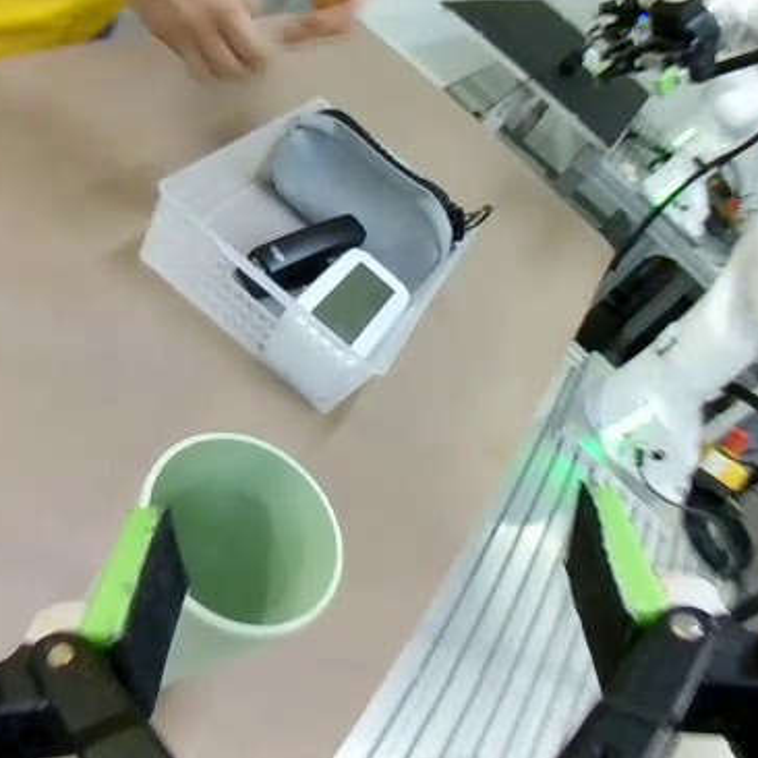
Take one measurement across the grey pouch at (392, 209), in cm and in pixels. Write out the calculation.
Real size ≈ 18.8 cm
Edges: (287, 137), (451, 250)
Apparent size = sqrt((451 - 287)^2 + (250 - 137)^2) = 199 px
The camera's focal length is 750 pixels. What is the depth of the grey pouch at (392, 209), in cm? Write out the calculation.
Depth = focal length * real size / apparent size = 750 * 18.8 / 199 = 70.9 cm
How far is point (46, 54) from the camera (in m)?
0.699
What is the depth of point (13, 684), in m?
0.092
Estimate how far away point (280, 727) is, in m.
0.391
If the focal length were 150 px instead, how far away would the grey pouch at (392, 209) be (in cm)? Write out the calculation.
Depth = focal length * real size / apparent size = 150 * 18.8 / 199 = 14.2 cm
